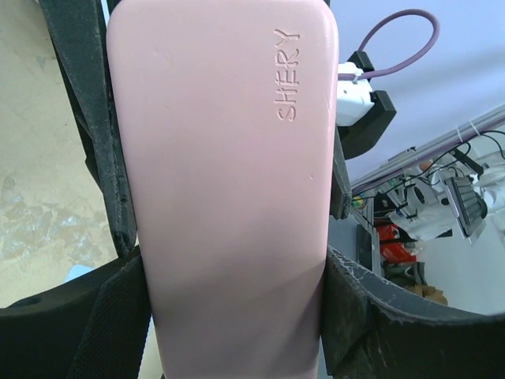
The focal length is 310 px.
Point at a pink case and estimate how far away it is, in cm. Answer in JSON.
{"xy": [225, 83], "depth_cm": 8.9}
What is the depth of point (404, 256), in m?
2.792
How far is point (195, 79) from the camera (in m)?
0.087
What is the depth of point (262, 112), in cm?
9.2
